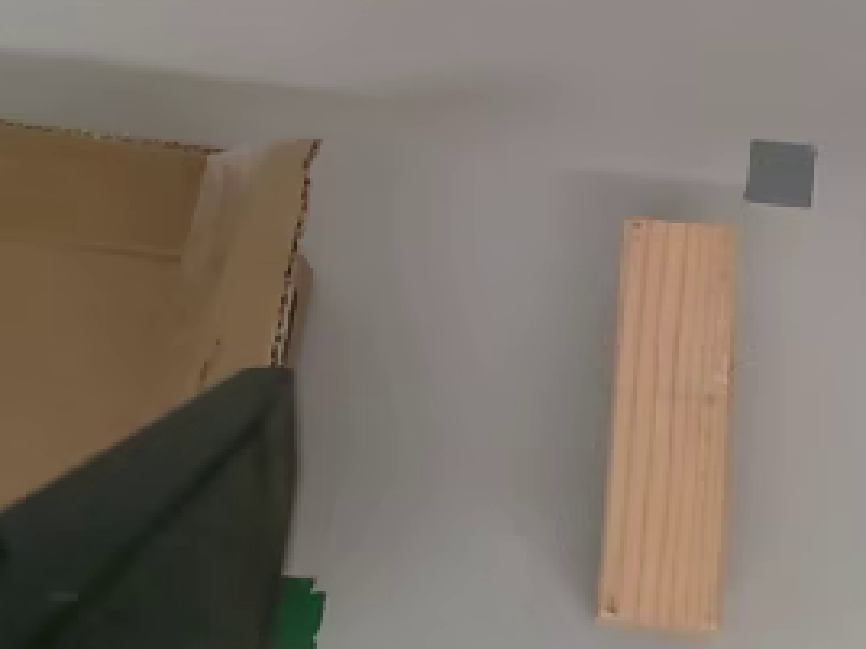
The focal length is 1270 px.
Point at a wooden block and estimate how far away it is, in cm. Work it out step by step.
Position in the image: (673, 376)
Edge pixels: (657, 629), (683, 223)
Apparent size = √((683 - 657)² + (629 - 223)²) = 407 px
True size ≈ 12.4 cm
Depth = focal length × true size / apparent size = 1270 × 12.4 / 407 = 38.7 cm
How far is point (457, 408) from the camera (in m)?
0.451
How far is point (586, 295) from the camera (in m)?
0.464
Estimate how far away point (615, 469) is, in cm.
37.6
